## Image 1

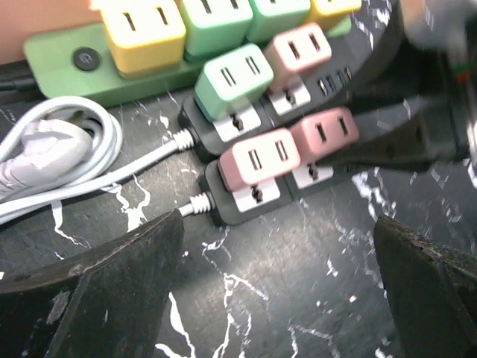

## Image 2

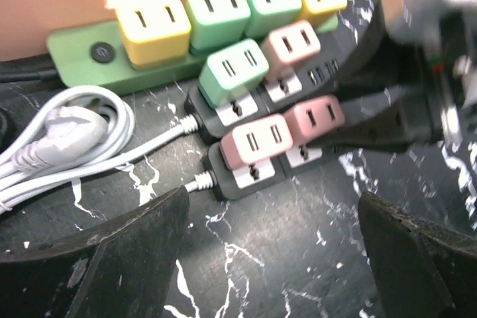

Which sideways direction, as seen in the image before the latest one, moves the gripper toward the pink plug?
right
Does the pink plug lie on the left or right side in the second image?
right
